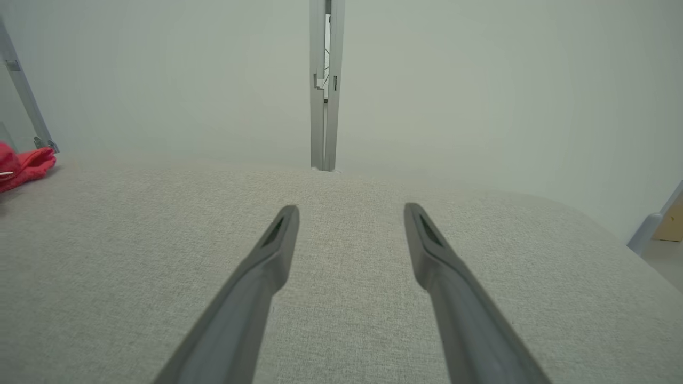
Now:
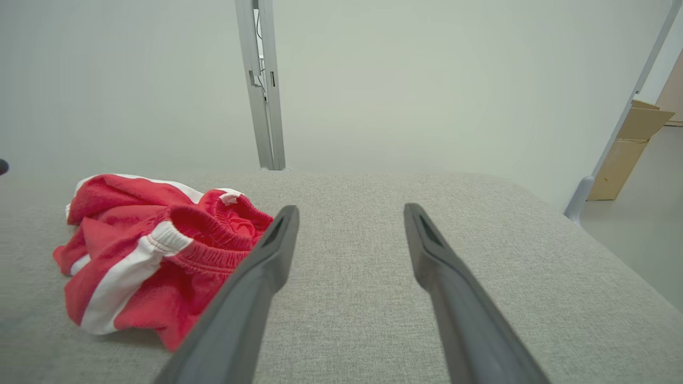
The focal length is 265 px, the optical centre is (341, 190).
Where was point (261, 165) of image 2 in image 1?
[312, 165]
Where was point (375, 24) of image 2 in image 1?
[444, 36]
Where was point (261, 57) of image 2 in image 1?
[326, 62]
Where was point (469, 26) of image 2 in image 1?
[543, 44]
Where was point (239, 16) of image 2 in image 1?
[311, 21]
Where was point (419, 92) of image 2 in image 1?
[481, 106]
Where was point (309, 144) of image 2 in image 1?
[361, 149]
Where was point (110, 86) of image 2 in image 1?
[184, 78]
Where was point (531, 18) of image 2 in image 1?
[612, 40]
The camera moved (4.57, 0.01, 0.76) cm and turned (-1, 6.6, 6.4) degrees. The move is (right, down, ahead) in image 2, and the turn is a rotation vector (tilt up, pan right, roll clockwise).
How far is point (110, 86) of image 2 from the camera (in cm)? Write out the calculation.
Same point in image 1: (184, 78)
Lens distortion: too large to triangulate
Depth ≈ 65.7 cm
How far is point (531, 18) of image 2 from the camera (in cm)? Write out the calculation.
Same point in image 1: (612, 40)
Lens distortion: too large to triangulate
Depth ≈ 59.5 cm
